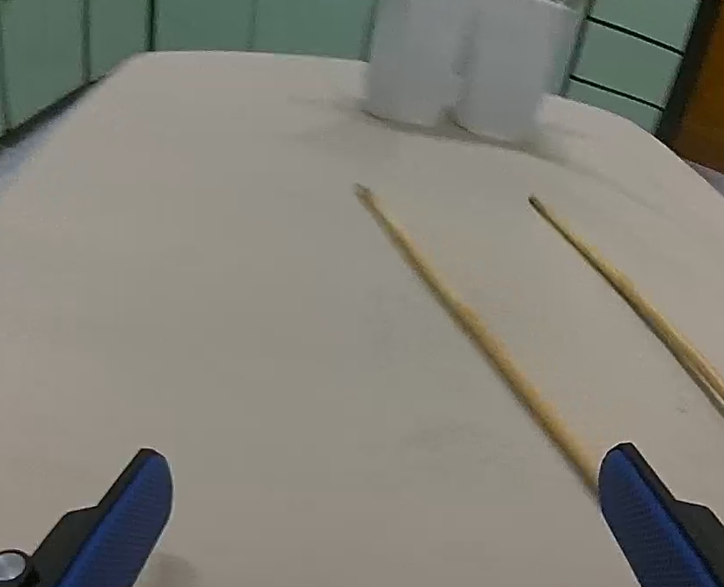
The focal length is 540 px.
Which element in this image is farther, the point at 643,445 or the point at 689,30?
the point at 689,30

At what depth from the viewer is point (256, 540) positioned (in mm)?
139

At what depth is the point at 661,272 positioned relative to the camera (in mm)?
291

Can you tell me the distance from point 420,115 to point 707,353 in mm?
275

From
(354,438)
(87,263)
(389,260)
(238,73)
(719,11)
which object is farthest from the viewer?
(719,11)

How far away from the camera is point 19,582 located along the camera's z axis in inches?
2.36

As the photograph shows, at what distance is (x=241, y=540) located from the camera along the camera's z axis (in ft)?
0.45

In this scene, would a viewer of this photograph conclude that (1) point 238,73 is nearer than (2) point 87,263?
No

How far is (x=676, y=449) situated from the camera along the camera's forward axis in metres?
0.18

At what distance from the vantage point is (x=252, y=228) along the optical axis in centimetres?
26.2

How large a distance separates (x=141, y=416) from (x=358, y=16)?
192.2 cm

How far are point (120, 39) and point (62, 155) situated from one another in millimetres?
1898

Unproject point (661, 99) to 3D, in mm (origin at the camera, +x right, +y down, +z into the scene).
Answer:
(1083, -710, 1655)

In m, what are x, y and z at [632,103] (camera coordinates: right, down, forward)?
(0.976, -0.695, 1.696)

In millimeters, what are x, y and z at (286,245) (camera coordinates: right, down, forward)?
(-36, -23, 254)

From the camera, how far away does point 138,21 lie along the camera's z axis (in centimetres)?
185.4

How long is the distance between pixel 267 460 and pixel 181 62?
0.44 m

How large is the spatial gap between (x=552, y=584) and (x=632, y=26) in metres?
1.94

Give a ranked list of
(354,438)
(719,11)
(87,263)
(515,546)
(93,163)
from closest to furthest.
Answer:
(515,546) < (354,438) < (87,263) < (93,163) < (719,11)

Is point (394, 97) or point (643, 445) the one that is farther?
point (394, 97)

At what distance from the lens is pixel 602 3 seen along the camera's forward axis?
152.2 cm

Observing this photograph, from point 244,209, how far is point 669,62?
189.9cm

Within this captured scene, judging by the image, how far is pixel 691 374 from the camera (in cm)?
22.1
